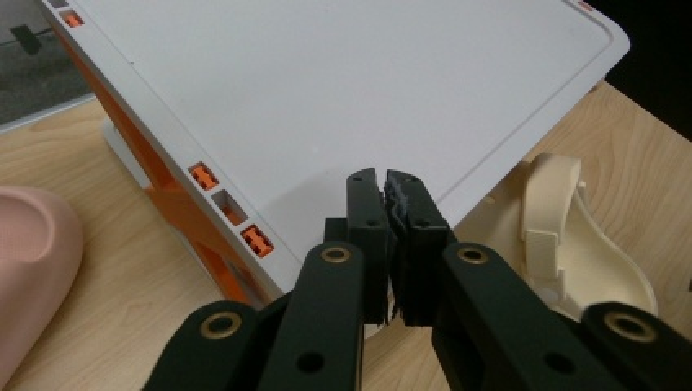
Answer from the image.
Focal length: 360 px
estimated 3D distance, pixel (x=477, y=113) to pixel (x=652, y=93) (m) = 0.605
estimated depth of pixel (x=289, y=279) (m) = 0.096
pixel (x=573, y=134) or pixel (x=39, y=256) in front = pixel (x=39, y=256)
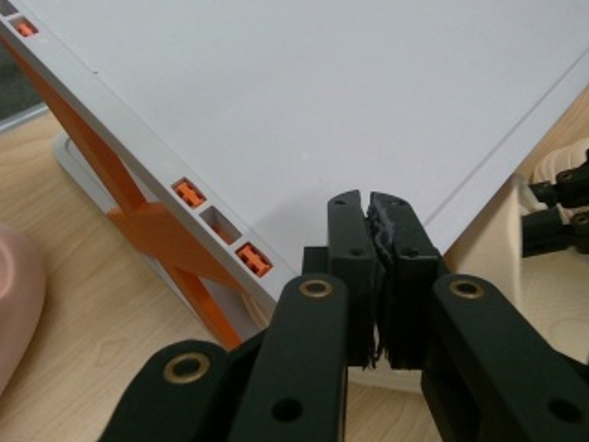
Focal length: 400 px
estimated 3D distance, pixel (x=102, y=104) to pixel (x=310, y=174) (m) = 0.065
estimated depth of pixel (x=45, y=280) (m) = 0.254
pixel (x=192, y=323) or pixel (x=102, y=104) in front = pixel (x=102, y=104)
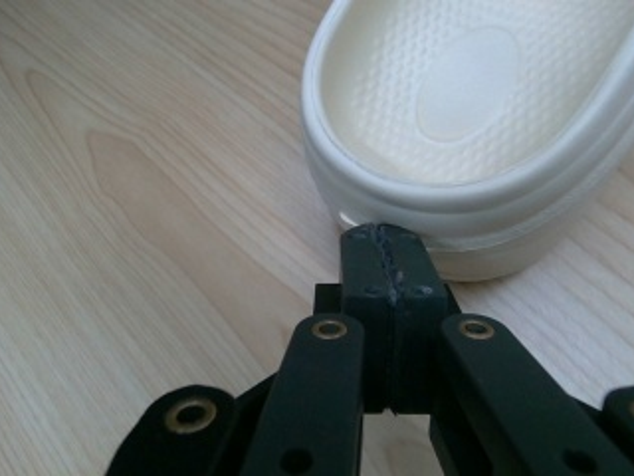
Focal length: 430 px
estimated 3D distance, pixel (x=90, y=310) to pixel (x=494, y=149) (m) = 0.147
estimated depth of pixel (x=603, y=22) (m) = 0.096
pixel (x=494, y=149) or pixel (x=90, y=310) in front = pixel (x=494, y=149)
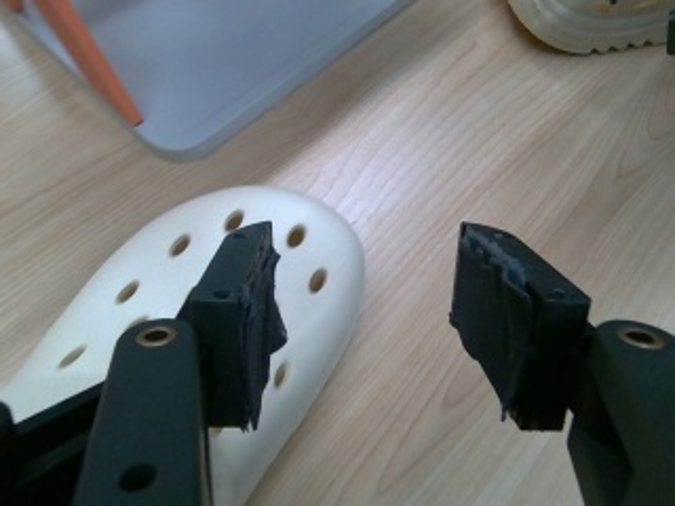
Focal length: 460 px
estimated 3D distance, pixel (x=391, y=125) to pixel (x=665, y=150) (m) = 0.184
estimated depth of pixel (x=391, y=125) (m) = 0.279
